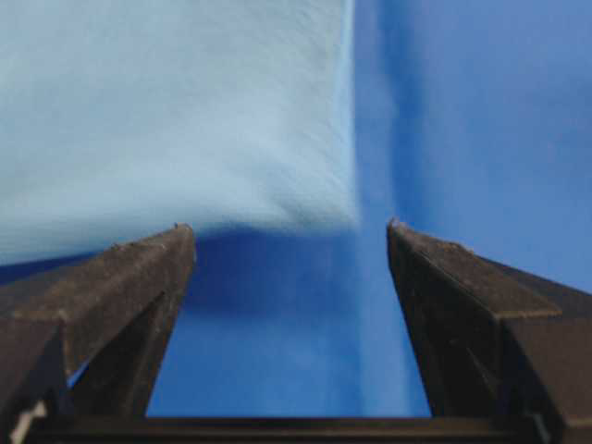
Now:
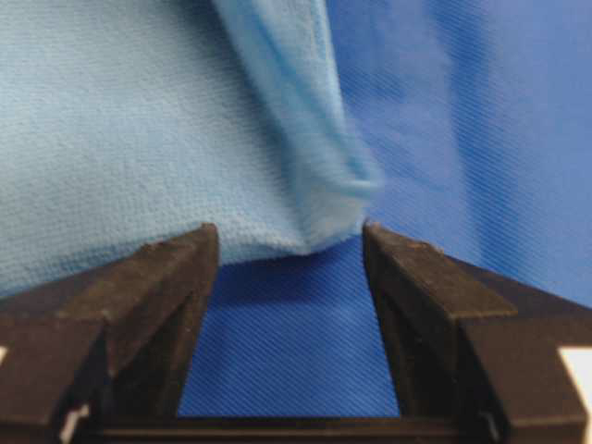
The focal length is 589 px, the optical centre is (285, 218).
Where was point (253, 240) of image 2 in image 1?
moved
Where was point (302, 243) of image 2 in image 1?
moved
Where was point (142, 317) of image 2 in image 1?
on the gripper
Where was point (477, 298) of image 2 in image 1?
on the gripper
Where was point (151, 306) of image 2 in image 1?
on the gripper
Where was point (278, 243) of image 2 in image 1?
moved
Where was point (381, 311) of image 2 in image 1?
on the gripper
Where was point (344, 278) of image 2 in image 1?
on the gripper
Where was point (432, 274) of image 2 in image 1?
on the gripper
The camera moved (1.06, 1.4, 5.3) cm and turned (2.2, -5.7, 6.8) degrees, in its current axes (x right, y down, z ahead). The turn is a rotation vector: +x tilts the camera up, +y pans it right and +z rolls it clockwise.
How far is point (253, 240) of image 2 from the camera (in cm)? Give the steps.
In image 1: it moved, so can't triangulate
Depth ≈ 14.9 cm
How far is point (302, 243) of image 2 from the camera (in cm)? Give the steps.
In image 1: it moved, so can't triangulate
Depth ≈ 15.3 cm
